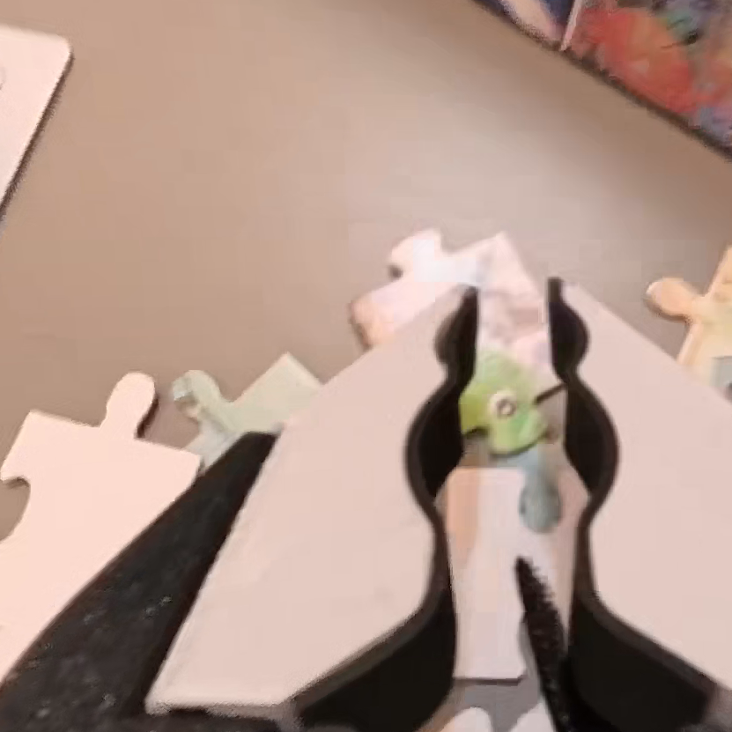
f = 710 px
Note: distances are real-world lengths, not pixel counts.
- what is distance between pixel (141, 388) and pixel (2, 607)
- 57 mm.
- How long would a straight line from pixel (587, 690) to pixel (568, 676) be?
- 90 mm.
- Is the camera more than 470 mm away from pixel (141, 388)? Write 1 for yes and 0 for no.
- 0
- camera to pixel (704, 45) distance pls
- 172 mm.
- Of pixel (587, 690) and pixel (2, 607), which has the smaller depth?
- Pixel (587, 690).
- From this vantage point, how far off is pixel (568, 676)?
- 154 mm.
